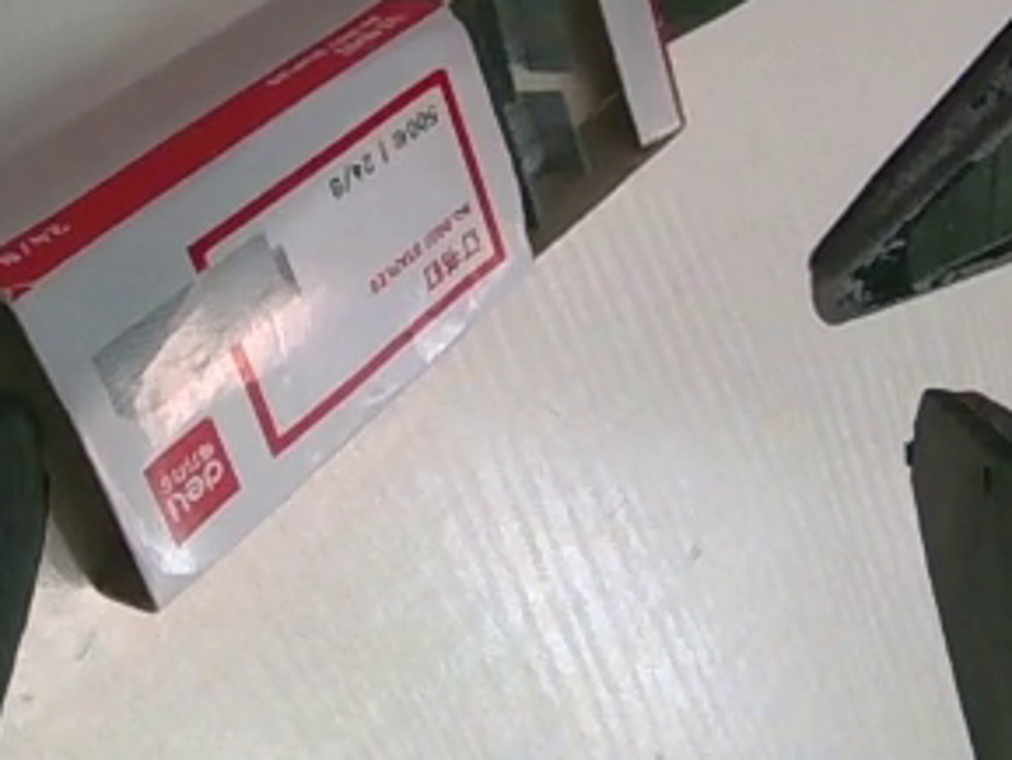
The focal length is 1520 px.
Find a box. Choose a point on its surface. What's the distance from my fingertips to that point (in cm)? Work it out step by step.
Where the fingertips would meet: pixel (470, 431), depth: about 14.9 cm
Box: pixel (351, 162), depth: about 17.1 cm
Forward = object depth - fingertip depth = 17.1 - 14.9 = 2.2 cm
Right of the fingertips: about -1.4 cm
Down from the fingertips: about -2.8 cm
Straight-line distance = sqrt(forward^2 + right^2 + down^2) = sqrt(2.2^2 + (-1.4)^2 + (-2.8)^2) = 3.8 cm
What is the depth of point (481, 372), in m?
0.21
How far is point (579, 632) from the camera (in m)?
0.23
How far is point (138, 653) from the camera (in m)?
0.17
